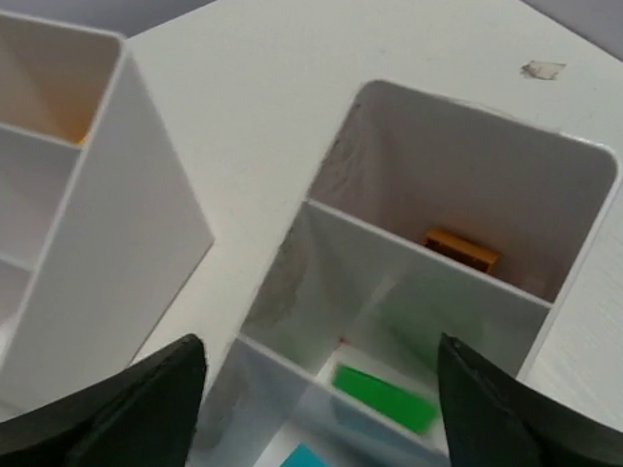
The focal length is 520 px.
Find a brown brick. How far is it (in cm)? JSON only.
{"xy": [462, 249], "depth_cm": 22.1}
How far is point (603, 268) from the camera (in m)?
0.291
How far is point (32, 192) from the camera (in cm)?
28.2
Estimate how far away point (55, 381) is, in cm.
24.1
